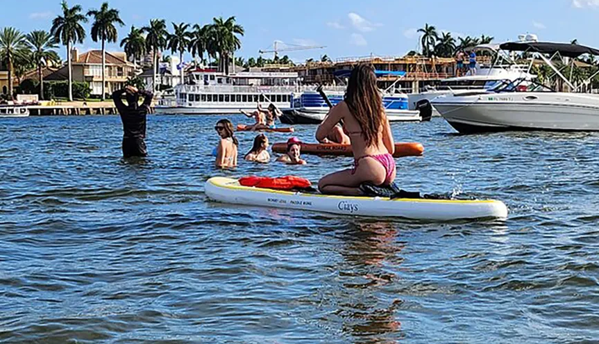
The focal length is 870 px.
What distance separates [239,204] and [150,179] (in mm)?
4191

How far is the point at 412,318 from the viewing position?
5650 millimetres

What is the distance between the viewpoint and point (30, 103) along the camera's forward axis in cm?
7604

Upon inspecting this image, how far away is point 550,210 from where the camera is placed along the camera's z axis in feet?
34.4

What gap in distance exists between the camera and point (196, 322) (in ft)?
18.5

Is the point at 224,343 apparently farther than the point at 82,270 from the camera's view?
No

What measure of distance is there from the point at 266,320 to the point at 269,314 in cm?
13

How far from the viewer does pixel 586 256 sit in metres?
7.57

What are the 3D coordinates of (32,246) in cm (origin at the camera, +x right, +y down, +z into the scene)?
(-257, 72, 838)

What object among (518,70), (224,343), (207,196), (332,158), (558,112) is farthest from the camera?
(518,70)

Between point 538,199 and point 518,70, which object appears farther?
point 518,70

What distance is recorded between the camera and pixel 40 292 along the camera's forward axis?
6.40 metres

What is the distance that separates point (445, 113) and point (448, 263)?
21.1 metres

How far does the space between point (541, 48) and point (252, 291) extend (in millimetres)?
25295

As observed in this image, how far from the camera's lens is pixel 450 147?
22658mm

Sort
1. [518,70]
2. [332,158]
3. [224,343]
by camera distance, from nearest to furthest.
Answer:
[224,343], [332,158], [518,70]

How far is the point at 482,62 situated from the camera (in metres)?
73.7

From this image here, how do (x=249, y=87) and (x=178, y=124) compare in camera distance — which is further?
(x=249, y=87)

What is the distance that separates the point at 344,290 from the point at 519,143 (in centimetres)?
1747

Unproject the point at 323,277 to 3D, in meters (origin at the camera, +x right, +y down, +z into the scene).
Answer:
(0.19, 0.82, 6.82)

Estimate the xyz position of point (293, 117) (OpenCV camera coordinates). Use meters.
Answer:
(-0.32, -3.12, 49.71)

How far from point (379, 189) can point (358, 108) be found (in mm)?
1000

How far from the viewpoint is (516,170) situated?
15651 millimetres
